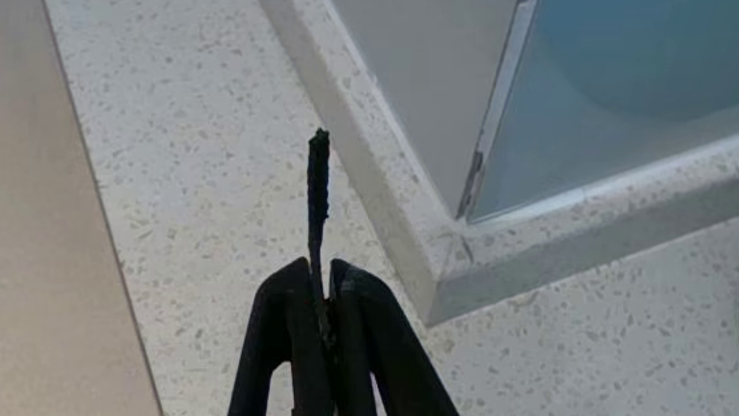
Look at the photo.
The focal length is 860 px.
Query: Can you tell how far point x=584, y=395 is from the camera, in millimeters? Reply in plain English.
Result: Point x=584, y=395 has a depth from the camera of 348 mm.
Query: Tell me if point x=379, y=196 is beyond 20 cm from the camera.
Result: Yes.
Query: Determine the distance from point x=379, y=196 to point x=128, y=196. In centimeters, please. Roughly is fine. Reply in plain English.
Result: Measured point to point, point x=379, y=196 and point x=128, y=196 are 12 cm apart.
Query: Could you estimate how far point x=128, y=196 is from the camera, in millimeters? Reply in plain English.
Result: The camera sees point x=128, y=196 at a depth of 392 mm.
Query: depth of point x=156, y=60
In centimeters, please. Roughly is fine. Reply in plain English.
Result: The z-distance from the camera to point x=156, y=60 is 44 cm.
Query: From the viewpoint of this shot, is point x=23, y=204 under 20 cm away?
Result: No.
